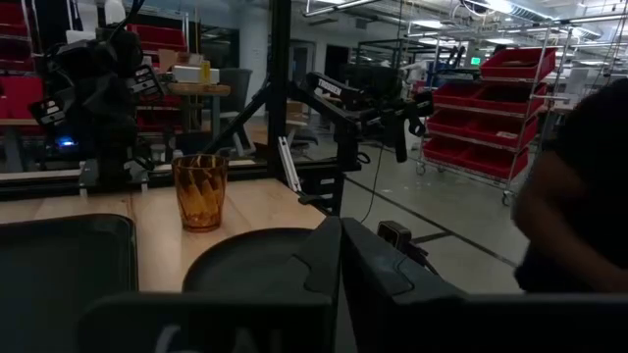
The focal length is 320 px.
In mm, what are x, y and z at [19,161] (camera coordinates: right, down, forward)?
(-2108, -128, 2231)

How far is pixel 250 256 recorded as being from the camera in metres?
0.448

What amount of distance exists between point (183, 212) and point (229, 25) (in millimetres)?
4955

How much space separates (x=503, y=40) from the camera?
5.040 meters

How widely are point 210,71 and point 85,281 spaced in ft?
7.059

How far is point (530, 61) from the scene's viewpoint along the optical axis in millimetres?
2832

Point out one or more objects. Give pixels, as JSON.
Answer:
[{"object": "person", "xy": [579, 196]}]

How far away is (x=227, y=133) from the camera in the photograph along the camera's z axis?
2.484 feet

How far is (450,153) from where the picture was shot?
3.425 metres

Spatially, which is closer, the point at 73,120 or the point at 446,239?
the point at 73,120

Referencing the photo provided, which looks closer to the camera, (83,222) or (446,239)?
(83,222)

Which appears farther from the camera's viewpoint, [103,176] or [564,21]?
[564,21]

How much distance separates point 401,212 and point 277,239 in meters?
2.524

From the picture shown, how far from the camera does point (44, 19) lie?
3.207 m

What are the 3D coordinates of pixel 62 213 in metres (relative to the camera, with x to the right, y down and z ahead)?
(-0.438, 0.059, 0.542)

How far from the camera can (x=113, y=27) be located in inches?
20.55

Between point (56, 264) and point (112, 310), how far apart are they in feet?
1.597

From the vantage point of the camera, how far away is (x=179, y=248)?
0.464m
